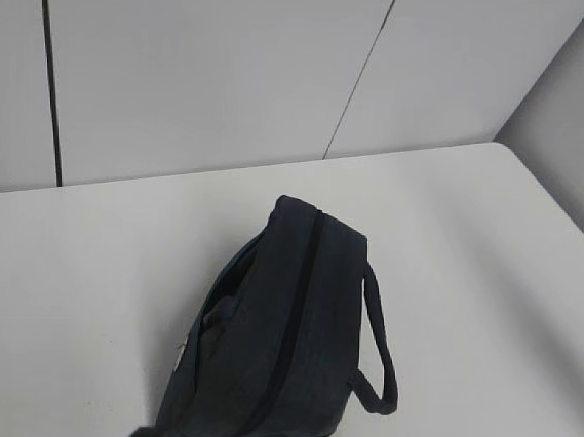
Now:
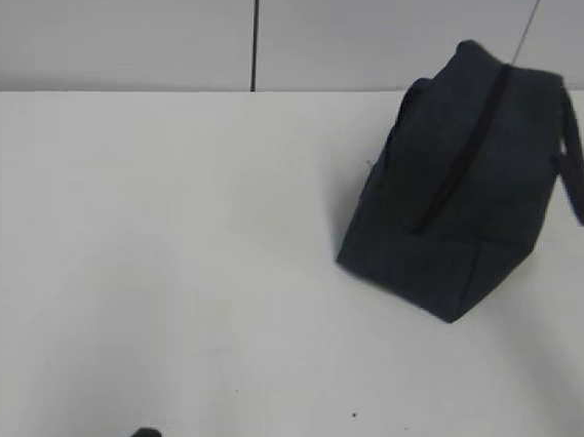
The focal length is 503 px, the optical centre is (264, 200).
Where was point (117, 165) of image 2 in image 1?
out of view
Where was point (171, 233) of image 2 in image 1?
out of view
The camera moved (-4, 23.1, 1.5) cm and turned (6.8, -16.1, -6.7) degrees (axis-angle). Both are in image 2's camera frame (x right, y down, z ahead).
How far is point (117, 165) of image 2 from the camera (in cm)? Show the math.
In image 1: out of view, so can't triangulate
Depth ≈ 44.4 cm
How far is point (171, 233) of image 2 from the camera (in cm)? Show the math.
In image 1: out of view, so can't triangulate
Depth ≈ 40.1 cm
